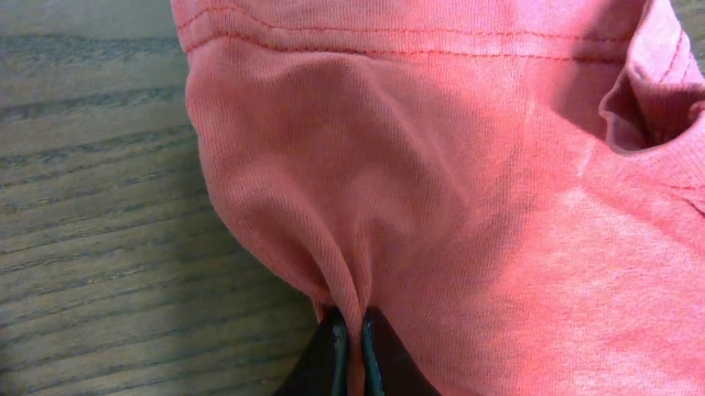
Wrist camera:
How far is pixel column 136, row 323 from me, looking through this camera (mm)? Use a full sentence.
Pixel column 136, row 323 has a depth from the camera of 99mm.
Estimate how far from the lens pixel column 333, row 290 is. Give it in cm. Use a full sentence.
Pixel column 333, row 290 is at a depth of 9.4cm.
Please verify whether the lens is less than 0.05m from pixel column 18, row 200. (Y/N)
N
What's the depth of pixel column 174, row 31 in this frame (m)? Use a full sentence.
Pixel column 174, row 31 lies at roughly 0.102m from the camera.
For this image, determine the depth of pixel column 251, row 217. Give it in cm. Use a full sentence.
Pixel column 251, row 217 appears at a camera distance of 9.6cm.
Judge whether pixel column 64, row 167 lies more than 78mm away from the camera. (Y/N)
Y
